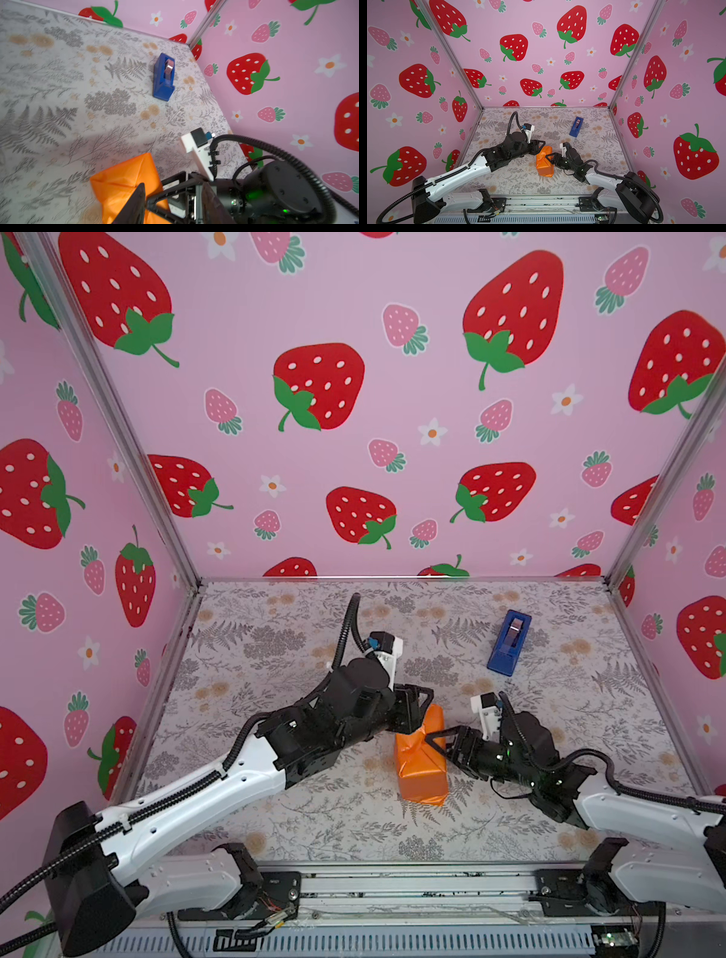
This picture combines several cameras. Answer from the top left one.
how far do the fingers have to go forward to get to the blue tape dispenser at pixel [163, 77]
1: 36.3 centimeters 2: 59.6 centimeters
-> 1
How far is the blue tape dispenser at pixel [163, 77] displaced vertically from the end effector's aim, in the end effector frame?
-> up: 0.6 centimeters
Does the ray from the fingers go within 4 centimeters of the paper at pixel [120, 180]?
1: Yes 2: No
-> 2
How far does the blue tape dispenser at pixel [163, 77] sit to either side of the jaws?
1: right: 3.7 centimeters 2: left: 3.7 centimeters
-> 2
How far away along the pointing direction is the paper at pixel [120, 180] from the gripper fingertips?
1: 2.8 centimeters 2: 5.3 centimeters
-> 2
